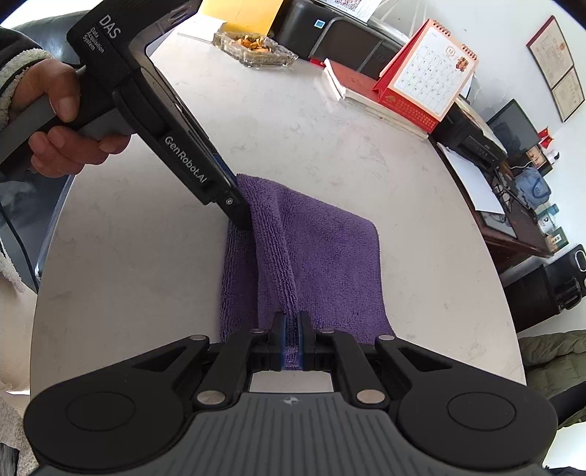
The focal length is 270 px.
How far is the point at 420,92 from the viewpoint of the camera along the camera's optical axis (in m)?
0.491

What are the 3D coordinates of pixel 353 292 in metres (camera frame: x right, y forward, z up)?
(0.056, 0.241, -0.036)

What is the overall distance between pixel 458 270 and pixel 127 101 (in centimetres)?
45.5

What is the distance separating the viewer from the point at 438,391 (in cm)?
5.2

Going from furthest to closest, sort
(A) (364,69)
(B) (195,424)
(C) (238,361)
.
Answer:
(A) (364,69)
(C) (238,361)
(B) (195,424)

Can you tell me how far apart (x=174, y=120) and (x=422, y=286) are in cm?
32.4

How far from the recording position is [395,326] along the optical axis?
269mm

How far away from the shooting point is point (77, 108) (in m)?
0.108

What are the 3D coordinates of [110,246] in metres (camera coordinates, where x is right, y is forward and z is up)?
(-0.150, 0.191, 0.005)

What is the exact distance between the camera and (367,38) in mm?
506

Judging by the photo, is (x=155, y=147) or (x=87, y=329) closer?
(x=155, y=147)

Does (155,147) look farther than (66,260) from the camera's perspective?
No

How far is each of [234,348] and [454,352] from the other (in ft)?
1.058

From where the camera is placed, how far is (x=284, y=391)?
193 millimetres

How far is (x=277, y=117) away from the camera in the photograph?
37.7cm

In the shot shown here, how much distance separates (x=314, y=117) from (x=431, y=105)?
323 mm

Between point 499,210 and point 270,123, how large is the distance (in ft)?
2.693

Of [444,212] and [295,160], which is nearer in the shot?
[295,160]

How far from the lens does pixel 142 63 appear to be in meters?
0.101

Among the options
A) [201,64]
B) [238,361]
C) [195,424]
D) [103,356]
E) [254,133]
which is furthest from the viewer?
[201,64]

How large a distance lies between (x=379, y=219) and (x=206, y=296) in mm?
244

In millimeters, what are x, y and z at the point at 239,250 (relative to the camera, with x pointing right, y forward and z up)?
(-43, 225, 2)

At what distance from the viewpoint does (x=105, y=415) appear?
4.0 cm
